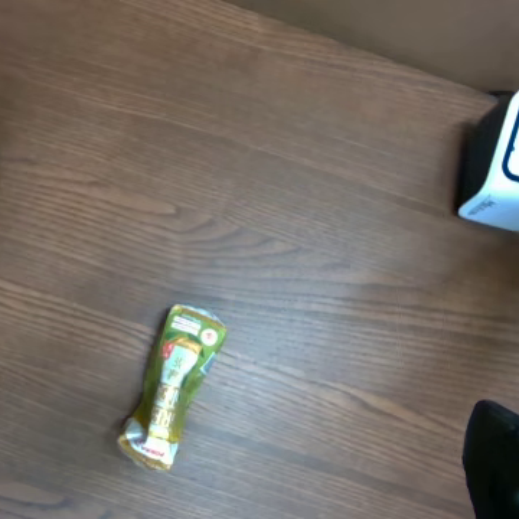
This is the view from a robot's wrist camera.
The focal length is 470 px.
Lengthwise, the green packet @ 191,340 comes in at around 13.6 centimeters.
